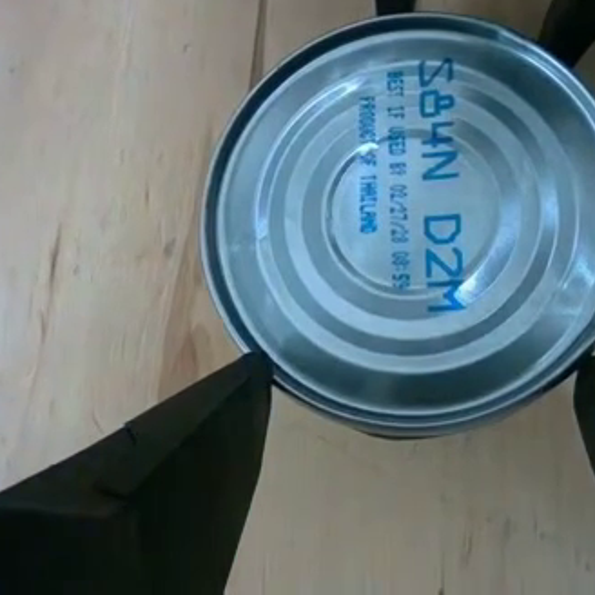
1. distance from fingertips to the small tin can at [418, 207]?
3.3 cm.
